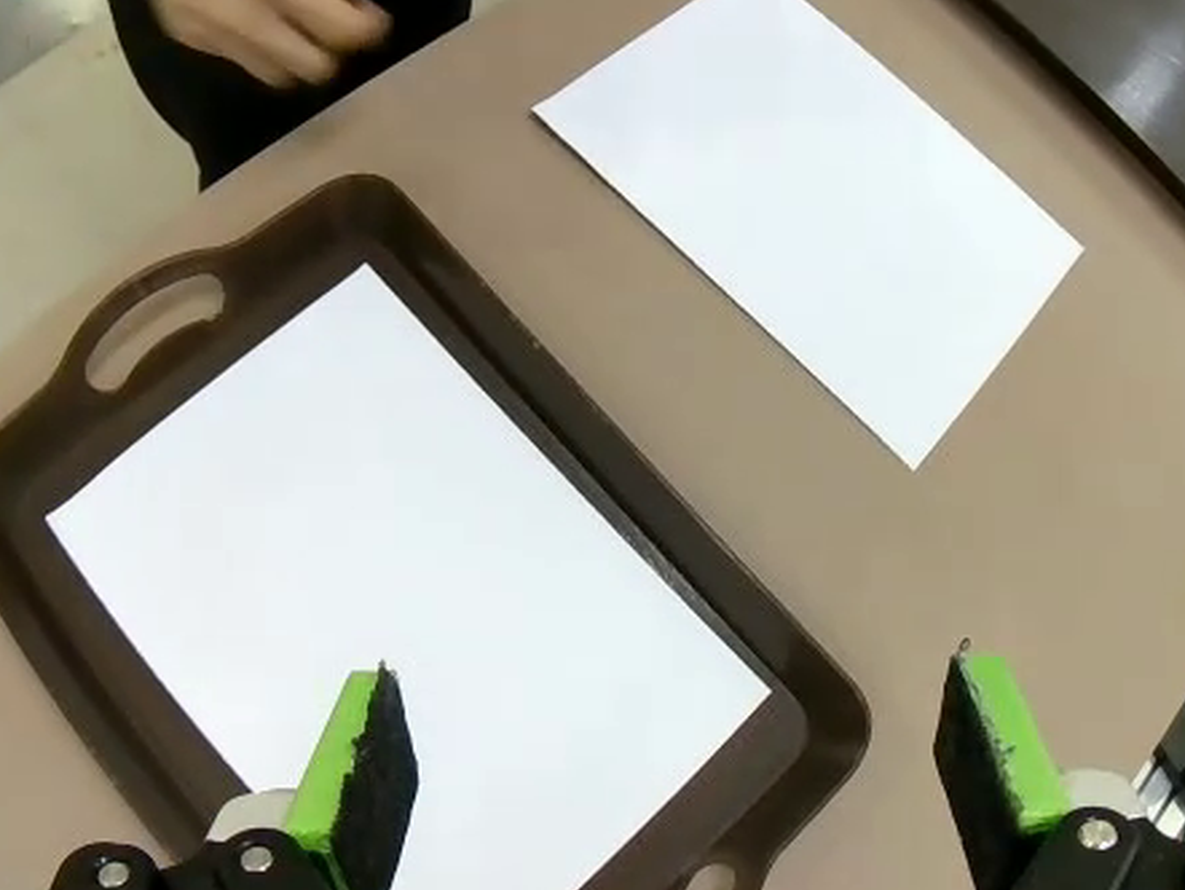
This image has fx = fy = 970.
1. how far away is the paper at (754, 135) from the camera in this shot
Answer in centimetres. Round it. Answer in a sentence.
The distance between the lens and the paper at (754, 135) is 57 cm.
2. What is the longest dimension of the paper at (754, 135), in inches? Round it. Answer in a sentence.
The estimated length of the paper at (754, 135) is 12 in.
